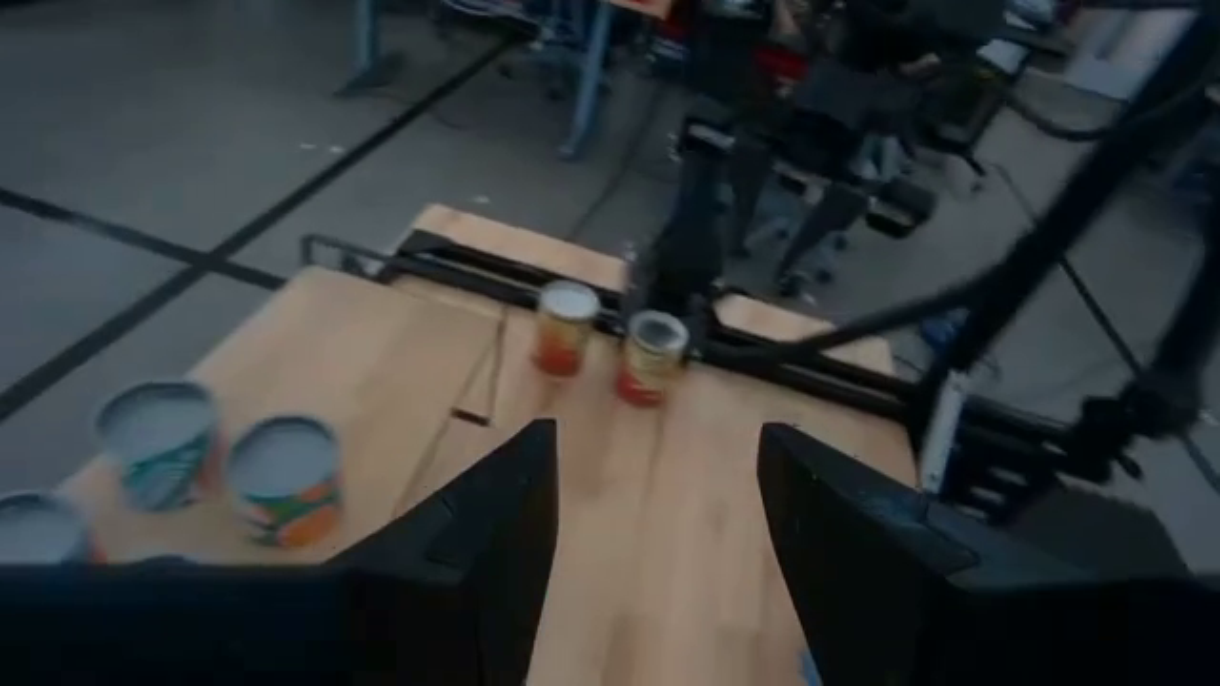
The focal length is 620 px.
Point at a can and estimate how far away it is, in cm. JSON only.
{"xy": [658, 336], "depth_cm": 74.4}
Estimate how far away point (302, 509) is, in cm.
37.2
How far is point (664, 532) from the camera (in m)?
0.638
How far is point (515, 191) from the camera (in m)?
2.896
